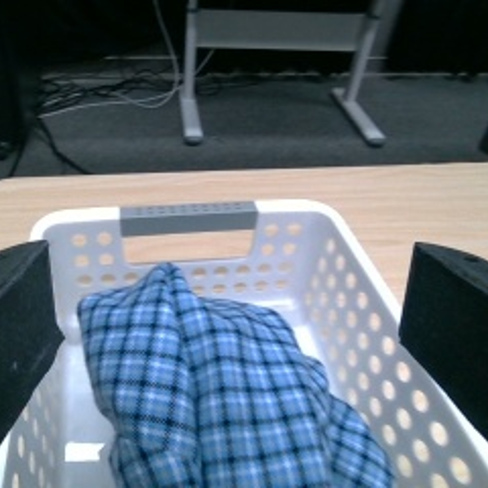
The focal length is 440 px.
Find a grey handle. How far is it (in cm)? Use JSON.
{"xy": [190, 218], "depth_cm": 25.2}
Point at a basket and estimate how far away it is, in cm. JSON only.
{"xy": [308, 275], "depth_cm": 28.3}
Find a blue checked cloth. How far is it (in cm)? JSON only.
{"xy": [220, 407], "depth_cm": 14.6}
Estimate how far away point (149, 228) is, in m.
0.251
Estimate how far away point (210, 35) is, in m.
1.853
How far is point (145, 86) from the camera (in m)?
2.153
